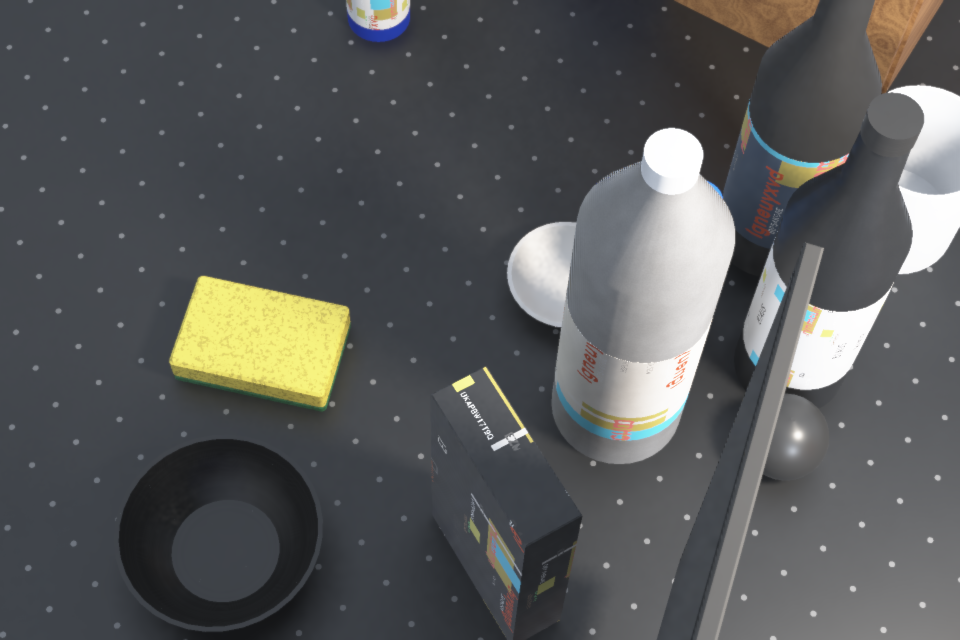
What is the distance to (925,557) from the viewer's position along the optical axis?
107.7cm

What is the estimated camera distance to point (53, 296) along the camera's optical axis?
3.775 ft

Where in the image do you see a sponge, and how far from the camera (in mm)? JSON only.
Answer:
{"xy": [261, 343], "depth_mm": 1108}

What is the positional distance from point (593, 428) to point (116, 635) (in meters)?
0.328

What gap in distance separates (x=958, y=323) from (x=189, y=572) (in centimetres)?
55.2

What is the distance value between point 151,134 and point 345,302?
0.201 meters

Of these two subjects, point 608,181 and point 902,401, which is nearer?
point 608,181

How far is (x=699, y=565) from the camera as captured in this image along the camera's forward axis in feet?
2.279

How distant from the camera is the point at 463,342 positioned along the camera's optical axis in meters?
1.141

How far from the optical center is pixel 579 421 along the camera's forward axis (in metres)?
1.067

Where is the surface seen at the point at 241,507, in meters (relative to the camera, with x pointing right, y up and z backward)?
(-0.155, -0.122, -1.078)

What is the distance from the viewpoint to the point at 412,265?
1168 mm

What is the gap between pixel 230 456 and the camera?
42.09 inches

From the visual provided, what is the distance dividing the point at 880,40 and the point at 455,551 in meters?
0.477

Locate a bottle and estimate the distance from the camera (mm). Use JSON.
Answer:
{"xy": [640, 301], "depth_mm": 898}

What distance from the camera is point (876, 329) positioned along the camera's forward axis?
1.152 metres

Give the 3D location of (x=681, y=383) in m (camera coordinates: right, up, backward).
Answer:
(0.123, -0.039, -1.014)

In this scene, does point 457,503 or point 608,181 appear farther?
point 457,503

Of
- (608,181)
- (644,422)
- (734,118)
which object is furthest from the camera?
(734,118)
